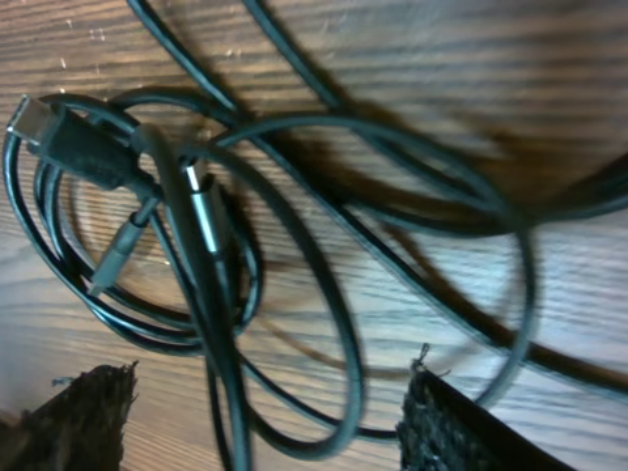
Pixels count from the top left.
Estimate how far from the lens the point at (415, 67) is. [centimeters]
about 10.1 cm

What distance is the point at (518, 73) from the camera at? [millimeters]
about 95 mm

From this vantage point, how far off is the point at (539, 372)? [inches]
about 5.1 in

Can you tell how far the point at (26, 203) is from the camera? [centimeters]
about 18.2 cm

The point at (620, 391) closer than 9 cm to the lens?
no

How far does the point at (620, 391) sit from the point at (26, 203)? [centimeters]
about 22.9 cm

